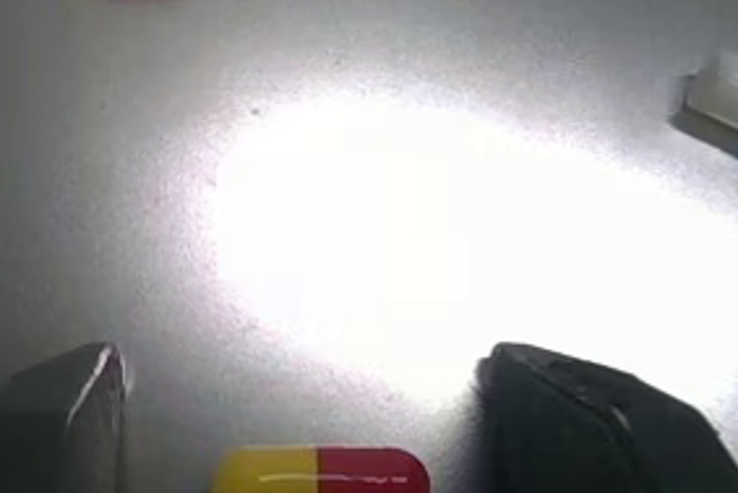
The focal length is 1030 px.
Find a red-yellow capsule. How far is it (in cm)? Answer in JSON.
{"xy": [319, 486], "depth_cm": 9.8}
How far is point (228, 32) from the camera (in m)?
0.12
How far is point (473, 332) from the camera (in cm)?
10.8
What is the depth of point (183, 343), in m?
0.11
